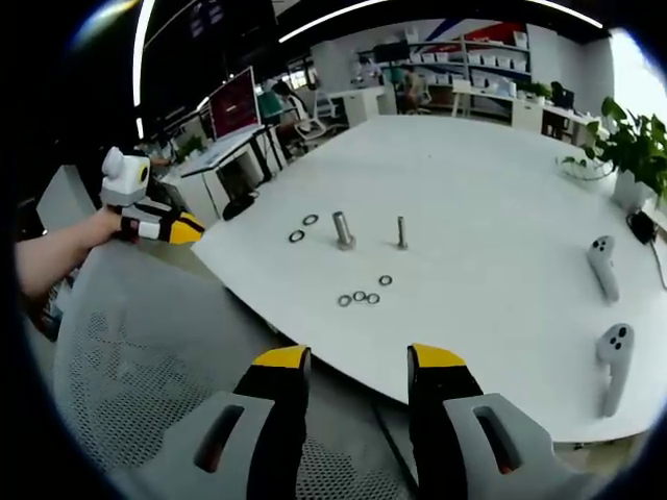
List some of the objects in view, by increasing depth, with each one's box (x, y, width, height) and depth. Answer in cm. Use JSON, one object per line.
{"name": "metal bolt", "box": [397, 216, 12, 34], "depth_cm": 34.3}
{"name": "metal bolt", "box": [332, 211, 23, 39], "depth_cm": 36.5}
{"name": "computer monitor", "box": [209, 67, 52, 72], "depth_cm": 63.7}

